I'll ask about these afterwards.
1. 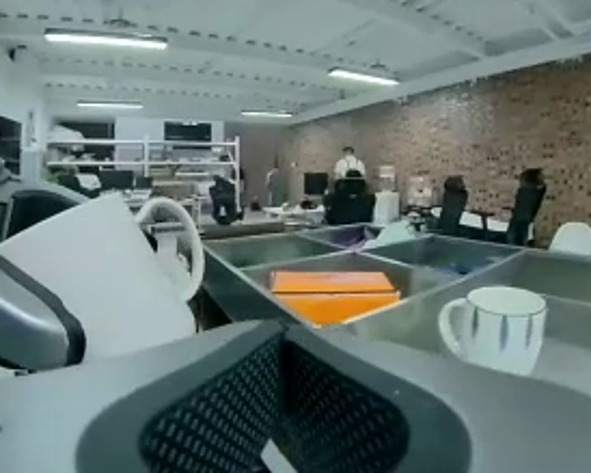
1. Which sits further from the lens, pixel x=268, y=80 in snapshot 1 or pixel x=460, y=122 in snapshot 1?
Pixel x=268, y=80 in snapshot 1.
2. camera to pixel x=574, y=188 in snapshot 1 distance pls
About 305 cm.
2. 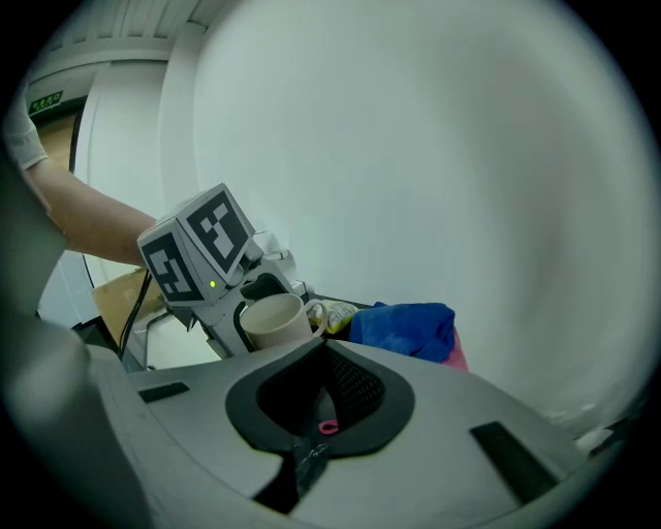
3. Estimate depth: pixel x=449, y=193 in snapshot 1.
About 324 cm.
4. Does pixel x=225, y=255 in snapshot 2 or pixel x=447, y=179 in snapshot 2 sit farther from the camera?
Pixel x=447, y=179 in snapshot 2.
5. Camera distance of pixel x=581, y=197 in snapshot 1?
About 301 cm.
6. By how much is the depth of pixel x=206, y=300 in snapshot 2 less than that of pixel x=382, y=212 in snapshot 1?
483 cm.
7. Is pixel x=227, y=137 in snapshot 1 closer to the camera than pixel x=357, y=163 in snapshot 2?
No.
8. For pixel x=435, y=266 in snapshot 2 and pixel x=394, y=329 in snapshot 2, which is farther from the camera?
Pixel x=435, y=266 in snapshot 2.
